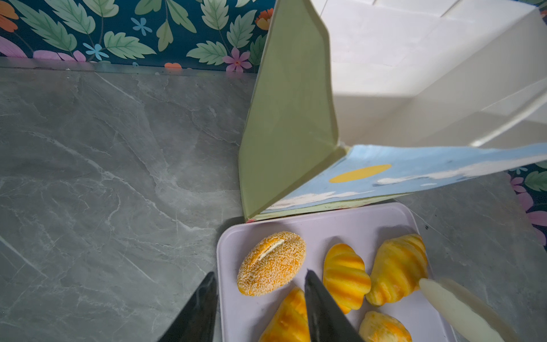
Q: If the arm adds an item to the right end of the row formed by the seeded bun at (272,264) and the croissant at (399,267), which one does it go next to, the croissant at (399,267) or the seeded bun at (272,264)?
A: The croissant
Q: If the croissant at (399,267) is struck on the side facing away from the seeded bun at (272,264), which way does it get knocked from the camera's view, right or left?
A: Left
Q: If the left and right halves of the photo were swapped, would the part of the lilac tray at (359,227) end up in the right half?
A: No
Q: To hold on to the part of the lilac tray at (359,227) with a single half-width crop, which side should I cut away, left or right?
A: Left
